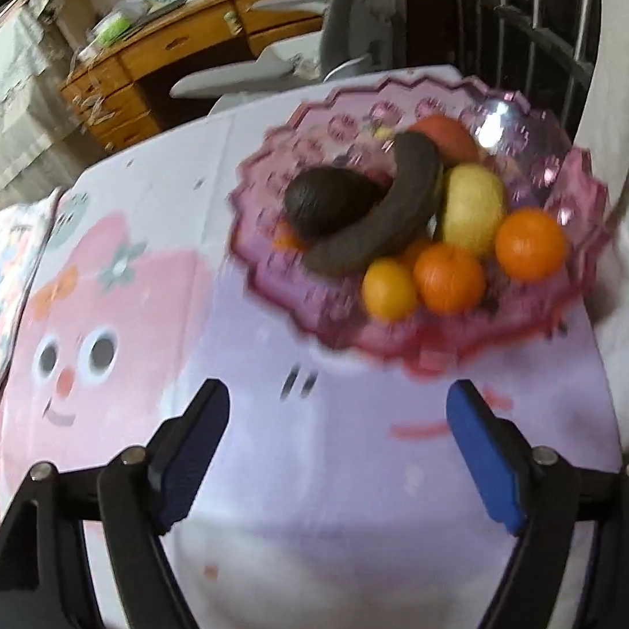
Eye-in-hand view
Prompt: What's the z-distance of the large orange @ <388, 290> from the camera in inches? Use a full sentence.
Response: The large orange @ <388, 290> lies at roughly 7.9 in from the camera.

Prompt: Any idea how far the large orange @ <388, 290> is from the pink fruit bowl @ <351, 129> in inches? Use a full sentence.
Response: The large orange @ <388, 290> and the pink fruit bowl @ <351, 129> are 7.4 in apart.

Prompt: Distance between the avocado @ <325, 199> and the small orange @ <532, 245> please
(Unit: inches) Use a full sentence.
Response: Measured in 3D, the distance from the avocado @ <325, 199> to the small orange @ <532, 245> is 5.5 in.

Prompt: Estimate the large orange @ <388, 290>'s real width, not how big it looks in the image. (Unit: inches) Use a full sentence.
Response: The large orange @ <388, 290> measures 1.2 in across.

